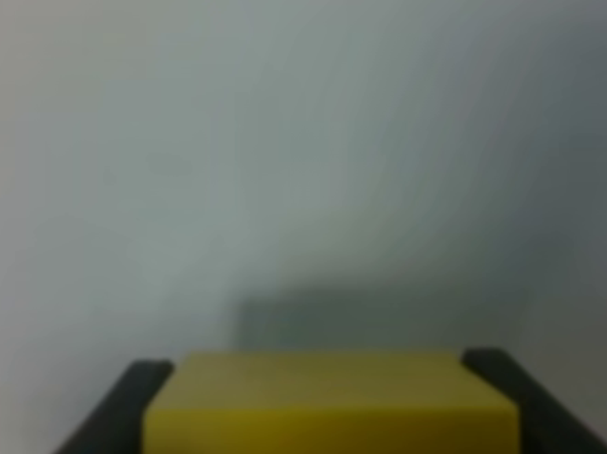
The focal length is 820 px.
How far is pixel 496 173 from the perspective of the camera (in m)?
0.15

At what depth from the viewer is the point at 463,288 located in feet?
0.51

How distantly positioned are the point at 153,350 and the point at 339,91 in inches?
2.47

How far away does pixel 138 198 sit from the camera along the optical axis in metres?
0.17

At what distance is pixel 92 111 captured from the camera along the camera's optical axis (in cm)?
16.8

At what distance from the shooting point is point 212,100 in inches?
6.45

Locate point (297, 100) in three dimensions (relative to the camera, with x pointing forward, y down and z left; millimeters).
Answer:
(161, -25, 1)

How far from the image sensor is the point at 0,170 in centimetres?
17.3

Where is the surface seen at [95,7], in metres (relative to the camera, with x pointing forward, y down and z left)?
(0.167, -0.045, 0.043)

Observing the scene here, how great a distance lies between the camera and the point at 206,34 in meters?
0.16

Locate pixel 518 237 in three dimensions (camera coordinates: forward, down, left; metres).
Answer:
(0.154, 0.002, -0.039)

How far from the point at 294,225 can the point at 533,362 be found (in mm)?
50

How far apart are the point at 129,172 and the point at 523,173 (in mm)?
77

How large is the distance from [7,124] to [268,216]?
60 mm

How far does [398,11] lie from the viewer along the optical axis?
0.16 metres

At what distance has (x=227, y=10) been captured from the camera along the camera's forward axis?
0.16 metres
